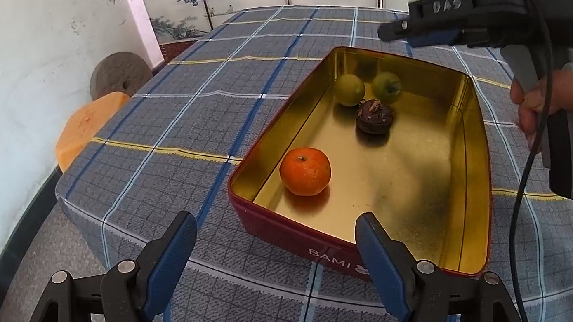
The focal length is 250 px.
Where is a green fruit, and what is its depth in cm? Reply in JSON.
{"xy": [350, 88], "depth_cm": 26.1}
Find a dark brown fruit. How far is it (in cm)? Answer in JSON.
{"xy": [375, 116], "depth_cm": 23.4}
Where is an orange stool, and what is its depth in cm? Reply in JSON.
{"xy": [86, 121], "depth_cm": 70.0}
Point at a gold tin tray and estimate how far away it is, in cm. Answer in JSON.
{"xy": [425, 181], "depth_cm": 19.6}
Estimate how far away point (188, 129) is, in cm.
29.3
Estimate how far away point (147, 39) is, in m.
1.547
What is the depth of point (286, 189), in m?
0.215
